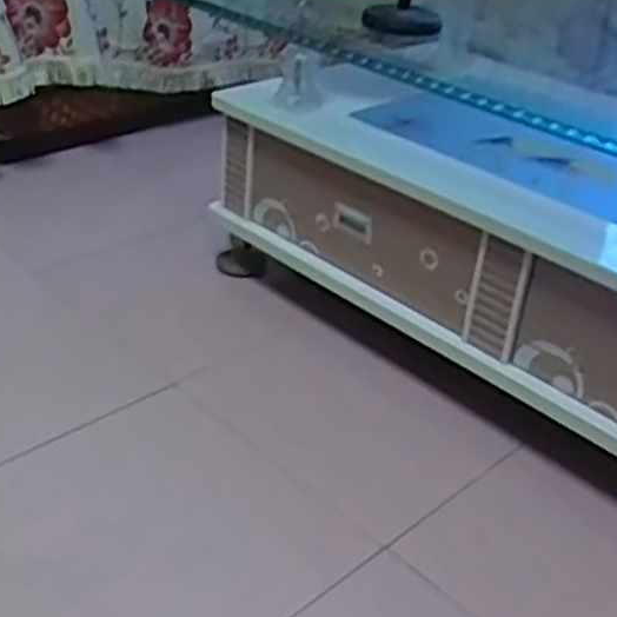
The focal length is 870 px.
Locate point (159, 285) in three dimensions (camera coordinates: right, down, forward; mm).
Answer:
(-287, -44, 1673)

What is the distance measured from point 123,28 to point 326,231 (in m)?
0.862

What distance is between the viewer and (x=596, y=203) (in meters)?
1.104

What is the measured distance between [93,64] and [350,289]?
880 mm

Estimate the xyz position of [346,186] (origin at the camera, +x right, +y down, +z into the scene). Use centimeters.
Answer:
(5.7, -18.2, 129.1)

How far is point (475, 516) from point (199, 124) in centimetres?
111.7

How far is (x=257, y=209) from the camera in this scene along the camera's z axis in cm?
146.2

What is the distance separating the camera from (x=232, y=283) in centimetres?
158.8

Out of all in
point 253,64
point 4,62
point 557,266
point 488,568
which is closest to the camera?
point 557,266

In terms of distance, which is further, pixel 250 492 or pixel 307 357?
pixel 307 357

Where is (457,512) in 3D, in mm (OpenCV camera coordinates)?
(215, 294, 1269)

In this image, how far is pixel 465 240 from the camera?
1144 millimetres

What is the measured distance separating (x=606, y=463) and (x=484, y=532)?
0.725 ft

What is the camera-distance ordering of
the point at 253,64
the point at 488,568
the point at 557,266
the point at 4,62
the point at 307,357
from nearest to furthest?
the point at 557,266 < the point at 488,568 < the point at 307,357 < the point at 4,62 < the point at 253,64

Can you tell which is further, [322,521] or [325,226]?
[325,226]

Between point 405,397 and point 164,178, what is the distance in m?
0.889

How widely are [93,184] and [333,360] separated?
78.6 cm

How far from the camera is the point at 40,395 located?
1768 millimetres

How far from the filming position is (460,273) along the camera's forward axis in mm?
1180

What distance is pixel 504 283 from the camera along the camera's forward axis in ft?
3.685

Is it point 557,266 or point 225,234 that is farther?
point 225,234

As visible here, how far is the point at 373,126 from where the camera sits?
136.8cm

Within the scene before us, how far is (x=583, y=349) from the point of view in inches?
42.98
